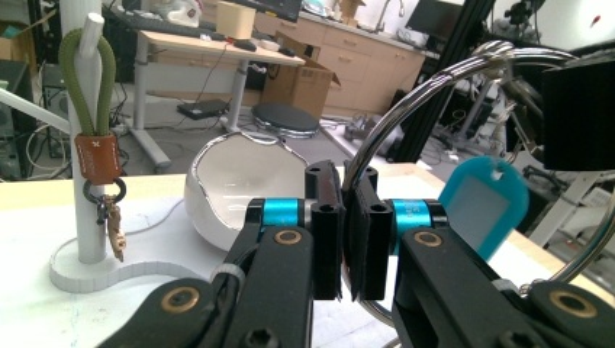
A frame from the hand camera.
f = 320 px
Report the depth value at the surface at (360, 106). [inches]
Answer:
129.8
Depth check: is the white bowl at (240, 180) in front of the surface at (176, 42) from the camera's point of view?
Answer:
Yes.
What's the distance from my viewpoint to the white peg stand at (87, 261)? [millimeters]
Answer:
266
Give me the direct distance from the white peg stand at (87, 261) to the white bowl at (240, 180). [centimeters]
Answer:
16.3
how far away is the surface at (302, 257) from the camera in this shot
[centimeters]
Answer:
6.5
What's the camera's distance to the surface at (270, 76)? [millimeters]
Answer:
2490
